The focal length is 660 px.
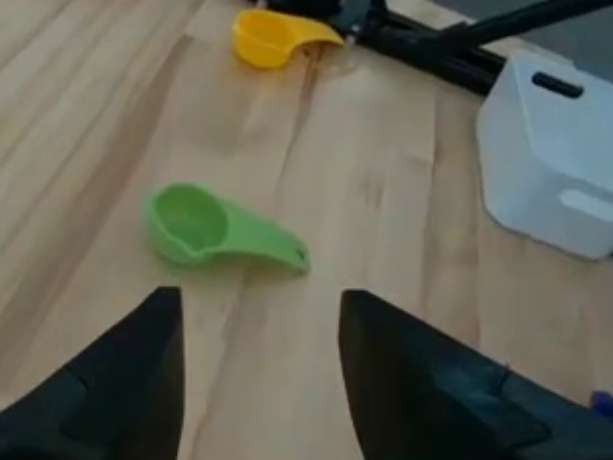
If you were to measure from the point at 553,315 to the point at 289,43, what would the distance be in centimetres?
35.2

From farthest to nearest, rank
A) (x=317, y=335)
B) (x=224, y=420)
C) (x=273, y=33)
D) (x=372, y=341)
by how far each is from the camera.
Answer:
(x=273, y=33), (x=317, y=335), (x=224, y=420), (x=372, y=341)

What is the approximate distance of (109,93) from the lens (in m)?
0.552

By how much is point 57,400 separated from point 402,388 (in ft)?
0.138

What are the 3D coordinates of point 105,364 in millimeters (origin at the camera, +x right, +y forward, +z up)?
(-23, 72, -15)

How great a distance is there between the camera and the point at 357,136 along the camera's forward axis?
64.3 centimetres

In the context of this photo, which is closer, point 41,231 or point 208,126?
point 41,231

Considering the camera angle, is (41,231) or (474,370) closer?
(474,370)

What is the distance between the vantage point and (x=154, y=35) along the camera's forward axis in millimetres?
630

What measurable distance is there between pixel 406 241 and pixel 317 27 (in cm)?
26.8

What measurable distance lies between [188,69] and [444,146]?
269mm

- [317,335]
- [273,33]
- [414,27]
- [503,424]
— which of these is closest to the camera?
[503,424]

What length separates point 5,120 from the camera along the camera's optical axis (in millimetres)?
487

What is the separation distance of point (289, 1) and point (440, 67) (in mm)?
189

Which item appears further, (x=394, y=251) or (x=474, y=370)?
(x=394, y=251)

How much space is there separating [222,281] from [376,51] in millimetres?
404

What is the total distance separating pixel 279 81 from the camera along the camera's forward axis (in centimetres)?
65.7

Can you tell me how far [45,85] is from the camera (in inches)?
20.83

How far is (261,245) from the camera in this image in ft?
1.562

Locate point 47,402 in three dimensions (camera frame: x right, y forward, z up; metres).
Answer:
(-0.026, 0.063, -0.017)

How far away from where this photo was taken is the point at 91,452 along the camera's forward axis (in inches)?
2.13

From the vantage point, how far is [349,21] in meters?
0.742

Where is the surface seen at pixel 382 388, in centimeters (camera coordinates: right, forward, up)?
(1.0, 9.0, -2.1)
